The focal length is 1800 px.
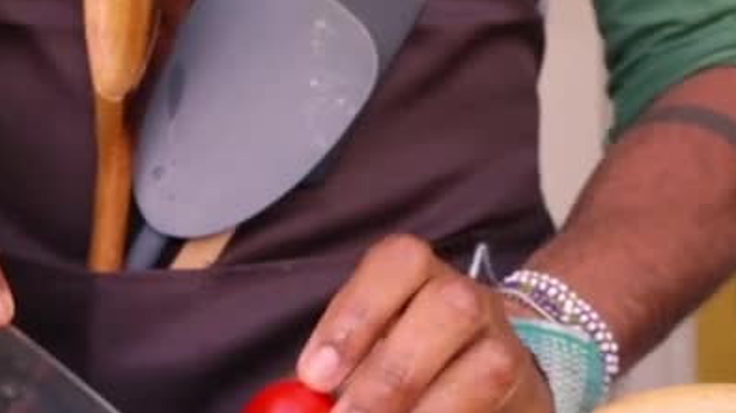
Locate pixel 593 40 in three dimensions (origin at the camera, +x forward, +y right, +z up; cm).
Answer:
(245, 30, 22)

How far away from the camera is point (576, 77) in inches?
96.4

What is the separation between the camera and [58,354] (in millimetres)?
949

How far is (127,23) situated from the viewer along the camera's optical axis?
0.87 m

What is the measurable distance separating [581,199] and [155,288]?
270 mm

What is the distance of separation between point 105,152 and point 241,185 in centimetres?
8

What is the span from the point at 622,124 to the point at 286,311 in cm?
31

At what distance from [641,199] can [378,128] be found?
0.16m

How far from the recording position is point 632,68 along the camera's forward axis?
113 centimetres

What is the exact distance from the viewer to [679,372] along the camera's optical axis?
96.3 inches

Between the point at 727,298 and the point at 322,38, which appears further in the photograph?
the point at 727,298

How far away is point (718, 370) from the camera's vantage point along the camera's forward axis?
2504mm

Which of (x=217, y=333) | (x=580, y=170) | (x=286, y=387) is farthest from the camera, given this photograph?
(x=580, y=170)

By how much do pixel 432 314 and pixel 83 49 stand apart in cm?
29

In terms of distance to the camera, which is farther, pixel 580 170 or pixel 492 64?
pixel 580 170

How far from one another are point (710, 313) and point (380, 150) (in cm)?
160

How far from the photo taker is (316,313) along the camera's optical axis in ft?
3.07

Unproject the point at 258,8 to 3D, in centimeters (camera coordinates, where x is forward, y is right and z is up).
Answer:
(96, -6, 11)

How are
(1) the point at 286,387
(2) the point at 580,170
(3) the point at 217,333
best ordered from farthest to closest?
(2) the point at 580,170, (3) the point at 217,333, (1) the point at 286,387

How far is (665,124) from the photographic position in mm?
1053

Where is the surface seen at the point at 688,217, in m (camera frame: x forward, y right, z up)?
(1.02, 0.18, -0.01)

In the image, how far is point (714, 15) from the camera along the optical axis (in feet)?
3.54
